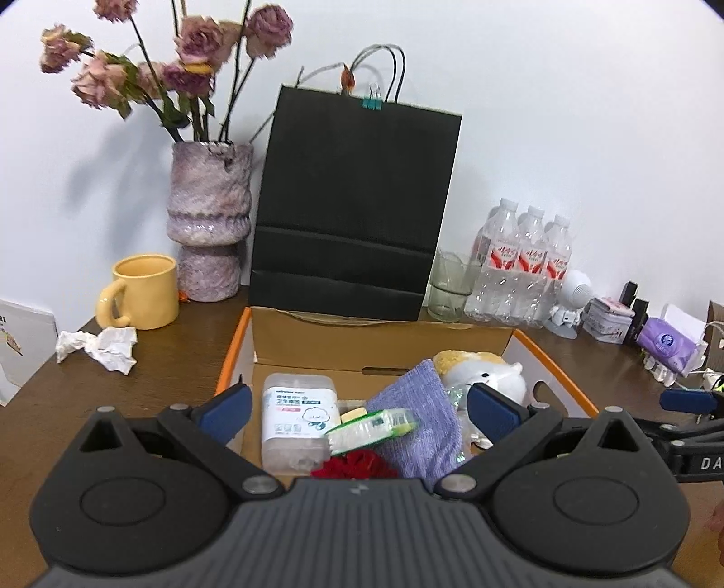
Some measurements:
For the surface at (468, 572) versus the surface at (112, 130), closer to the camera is the surface at (468, 572).
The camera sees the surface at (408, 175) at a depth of 433 millimetres.
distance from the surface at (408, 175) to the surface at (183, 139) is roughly 328 millimetres
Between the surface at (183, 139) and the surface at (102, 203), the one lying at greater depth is the surface at (102, 203).
